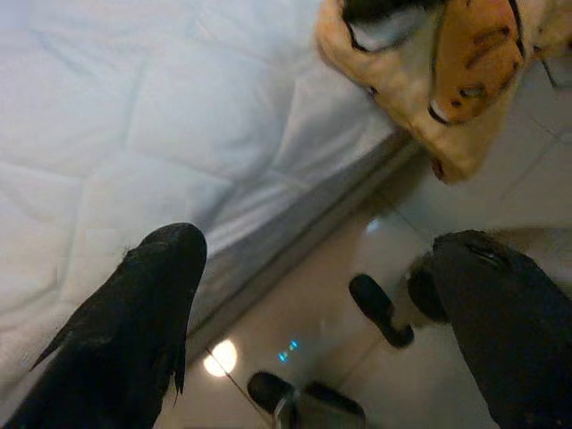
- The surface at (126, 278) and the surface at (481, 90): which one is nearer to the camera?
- the surface at (126, 278)
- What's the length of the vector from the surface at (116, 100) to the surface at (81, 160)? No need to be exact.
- 49 millimeters
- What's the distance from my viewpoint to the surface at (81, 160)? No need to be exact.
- 242 millimeters
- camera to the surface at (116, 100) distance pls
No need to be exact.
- 255 millimeters
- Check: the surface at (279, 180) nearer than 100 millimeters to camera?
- no
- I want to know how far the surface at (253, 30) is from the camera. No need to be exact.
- 290 millimeters
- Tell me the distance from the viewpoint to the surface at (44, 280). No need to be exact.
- 230 millimeters
